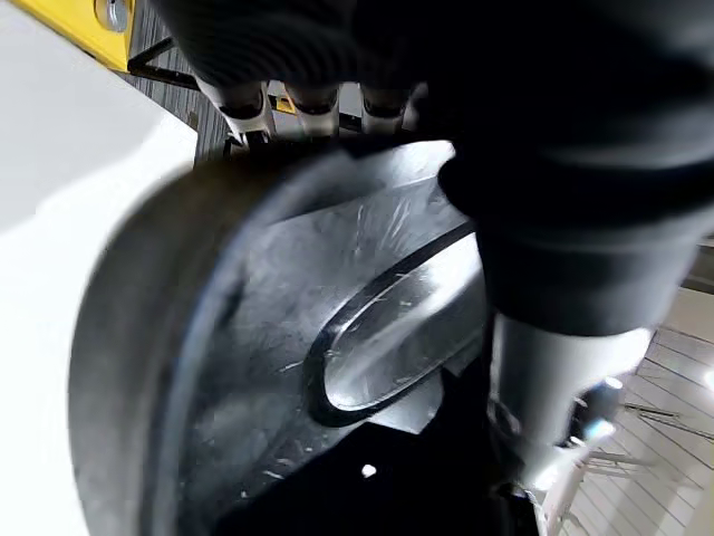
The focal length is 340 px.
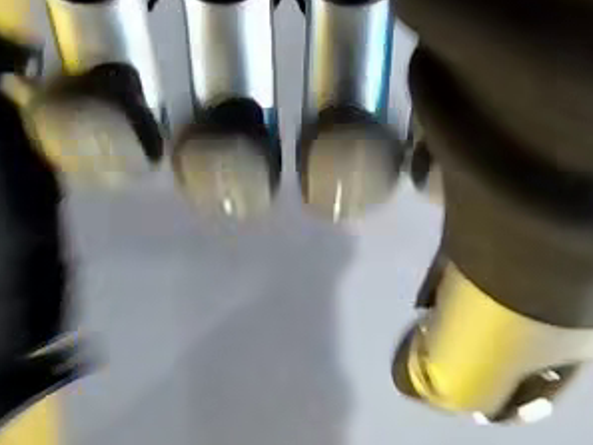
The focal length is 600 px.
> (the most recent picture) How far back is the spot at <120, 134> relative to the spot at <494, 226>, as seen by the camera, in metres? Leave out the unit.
0.044
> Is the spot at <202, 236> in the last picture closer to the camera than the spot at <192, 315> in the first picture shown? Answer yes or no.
no
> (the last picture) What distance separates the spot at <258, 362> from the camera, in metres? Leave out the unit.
0.753
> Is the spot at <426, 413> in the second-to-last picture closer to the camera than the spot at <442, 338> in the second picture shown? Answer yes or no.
no
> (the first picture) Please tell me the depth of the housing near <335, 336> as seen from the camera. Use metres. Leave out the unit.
0.134
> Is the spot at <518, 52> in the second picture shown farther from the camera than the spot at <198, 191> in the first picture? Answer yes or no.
no
